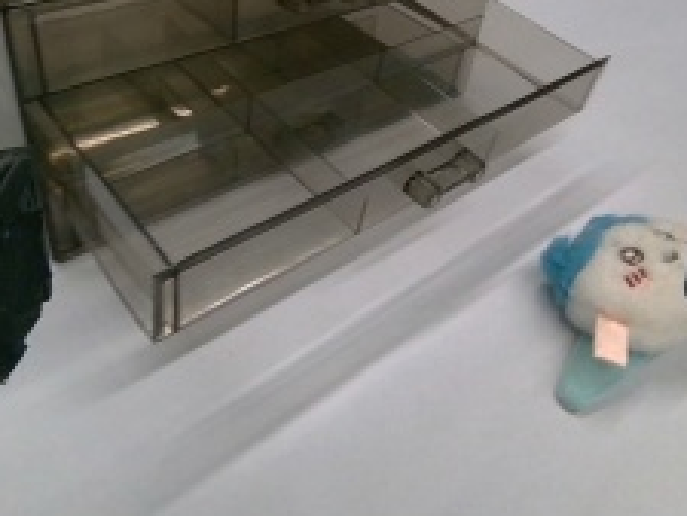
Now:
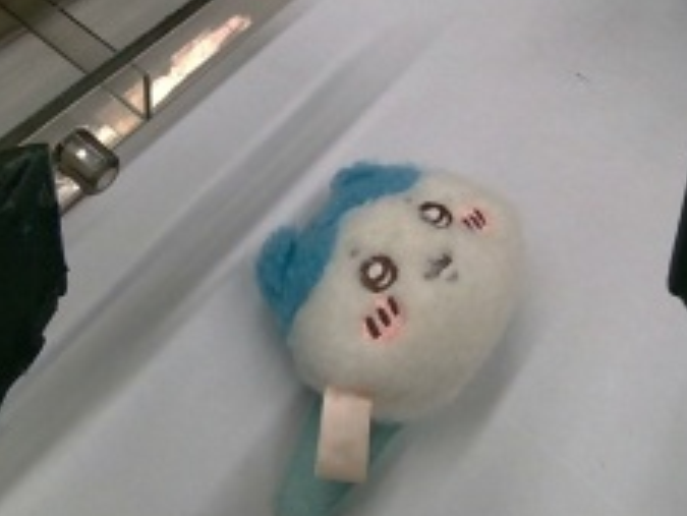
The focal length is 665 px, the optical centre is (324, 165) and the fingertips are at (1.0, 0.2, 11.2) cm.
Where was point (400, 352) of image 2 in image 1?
[649, 296]
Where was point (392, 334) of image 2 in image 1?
[643, 286]
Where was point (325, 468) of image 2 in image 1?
[601, 354]
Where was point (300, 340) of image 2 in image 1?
[580, 289]
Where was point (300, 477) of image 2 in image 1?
[575, 376]
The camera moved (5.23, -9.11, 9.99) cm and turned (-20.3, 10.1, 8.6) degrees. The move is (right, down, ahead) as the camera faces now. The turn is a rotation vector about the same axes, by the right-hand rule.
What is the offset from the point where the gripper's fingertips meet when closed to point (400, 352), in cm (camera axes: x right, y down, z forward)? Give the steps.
Match in image 1: (649, 296)
Lens distortion: small
Corrected for the turn = (649, 296) rotated by (20.3, -10.1, -8.6) degrees = (512, 19)
Parallax in y = 19 - 352 = -333 px
Pixels from centre = 19 - 165 = -146 px
Depth = (focal length · move down - pixels from centre · move ahead) / parallax = (665 · (-9.11) - (-146) · 9.99) / (-333) = (-6058.15 - (-1458.54)) / (-333) = -4599.61 / (-333) = 13.8 cm
Right of the camera = (x - centre x) · depth / focal length = (400 - 324) · 13.8 / 665 = 1.6 cm
Down from the camera = (y - centre y) · depth / focal length = (352 - 165) · 13.8 / 665 = 3.9 cm
From the fingertips = (right, down, depth) - fingertips = (1.6, 3.9, 13.8) - (1.0, 0.2, 11.2) = (0.6, 3.7, 2.6) cm
Between the fingers? no
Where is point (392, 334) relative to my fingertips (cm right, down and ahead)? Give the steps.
Match in image 1: (643, 286)
Lens distortion: small
Corrected for the turn = (643, 286) rotated by (20.3, -10.1, -8.6) degrees = (507, 10)
Parallax in y = 10 - 334 = -324 px
Pixels from centre = 10 - 165 = -155 px
Depth = (focal length · move down - pixels from centre · move ahead) / parallax = (665 · (-9.11) - (-155) · 9.99) / (-324) = (-6058.15 - (-1548.45)) / (-324) = -4509.7 / (-324) = 13.9 cm
Right of the camera = (x - centre x) · depth / focal length = (392 - 324) · 13.9 / 665 = 1.4 cm
Down from the camera = (y - centre y) · depth / focal length = (334 - 165) · 13.9 / 665 = 3.5 cm
From the fingertips = (right, down, depth) - fingertips = (1.4, 3.5, 13.9) - (1.0, 0.2, 11.2) = (0.4, 3.3, 2.7) cm
Between the fingers? no
